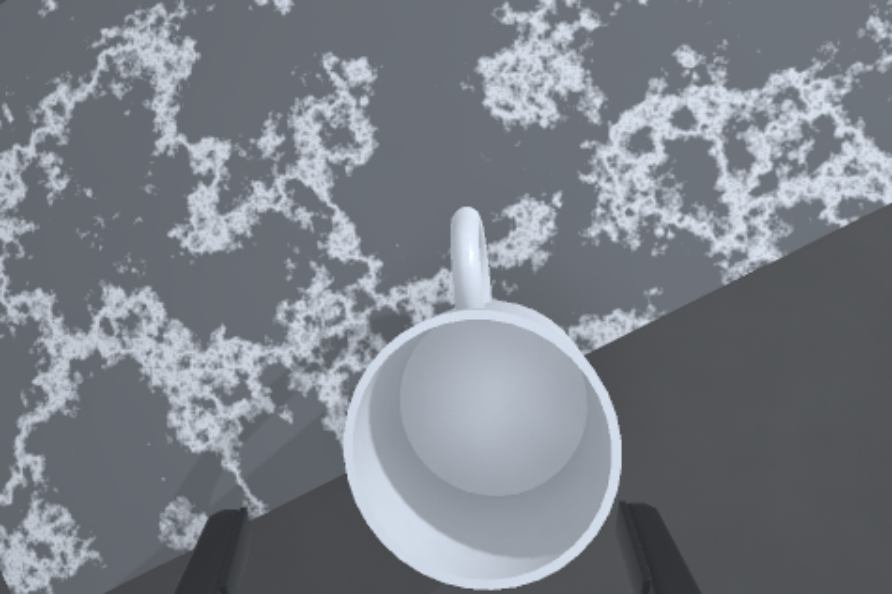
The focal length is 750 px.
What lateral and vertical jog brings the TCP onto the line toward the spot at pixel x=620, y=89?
0.085 m right and 0.010 m up, roughly.
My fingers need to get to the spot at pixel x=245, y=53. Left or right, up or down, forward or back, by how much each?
0.083 m left, 0.018 m up and 0.266 m forward.
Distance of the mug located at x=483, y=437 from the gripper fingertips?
Looks like 0.209 m.
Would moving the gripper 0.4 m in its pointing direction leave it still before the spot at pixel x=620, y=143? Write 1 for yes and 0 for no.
0
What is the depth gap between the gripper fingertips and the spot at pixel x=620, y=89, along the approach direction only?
The spot at pixel x=620, y=89: 0.234 m.
